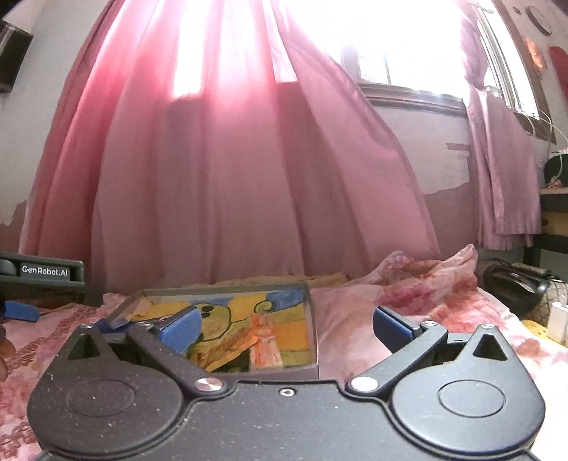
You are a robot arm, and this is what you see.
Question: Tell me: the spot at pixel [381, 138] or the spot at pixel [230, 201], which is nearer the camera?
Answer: the spot at pixel [381, 138]

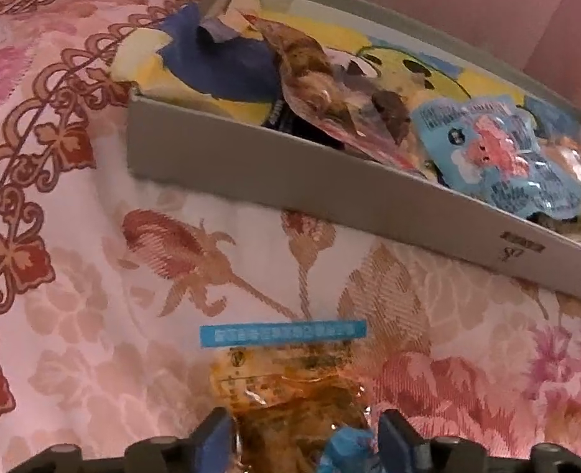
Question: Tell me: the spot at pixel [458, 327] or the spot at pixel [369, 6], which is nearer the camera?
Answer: the spot at pixel [458, 327]

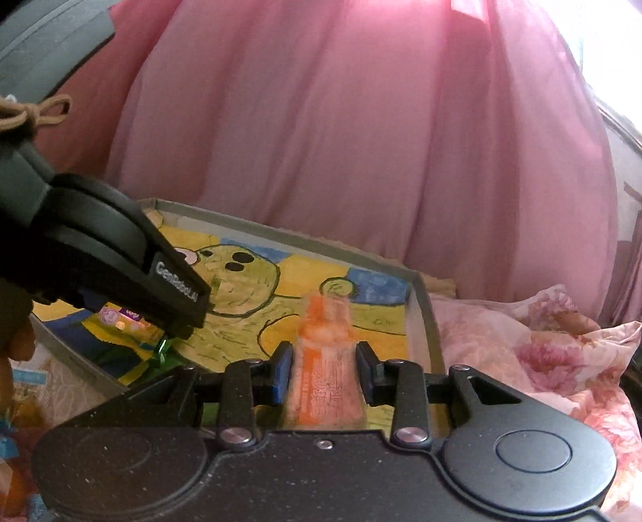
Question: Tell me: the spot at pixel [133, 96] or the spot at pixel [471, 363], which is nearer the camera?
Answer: the spot at pixel [471, 363]

